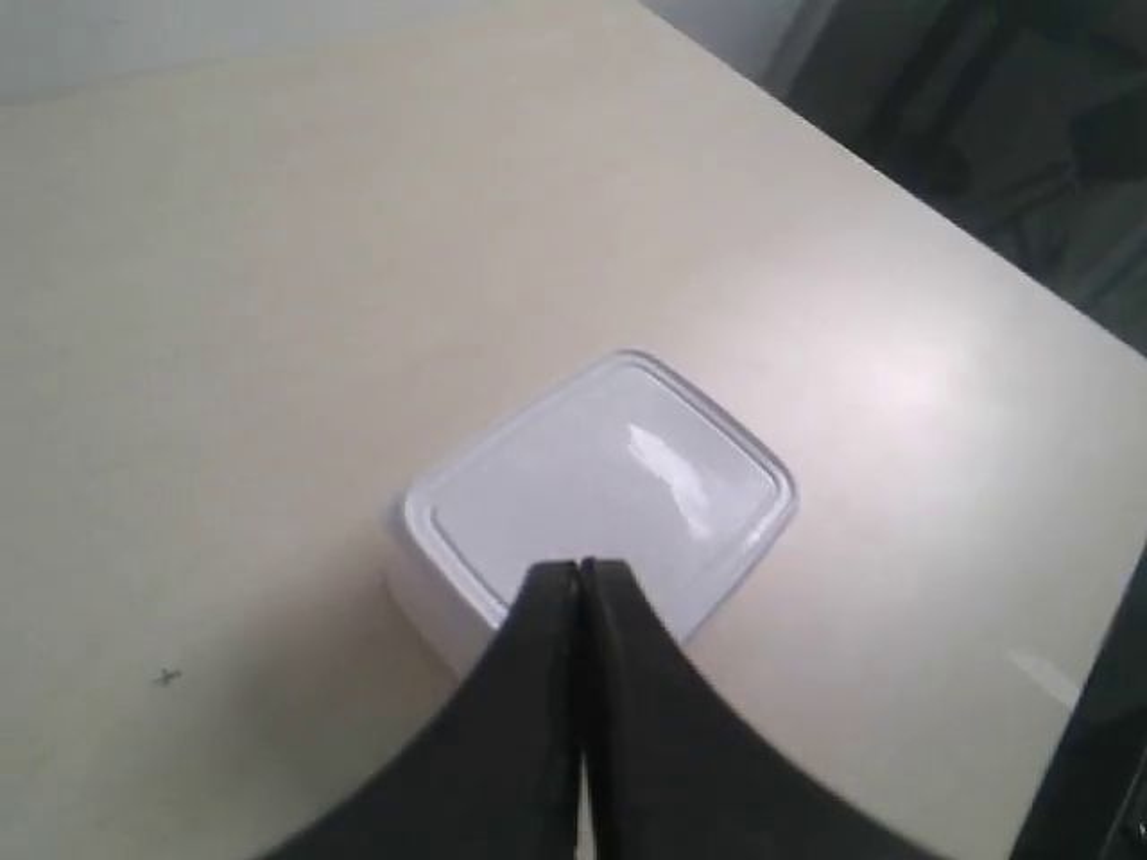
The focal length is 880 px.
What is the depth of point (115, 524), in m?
0.40
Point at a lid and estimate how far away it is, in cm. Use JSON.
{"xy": [628, 466], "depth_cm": 42.3}
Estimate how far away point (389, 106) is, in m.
0.67
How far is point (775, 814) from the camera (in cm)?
6.3
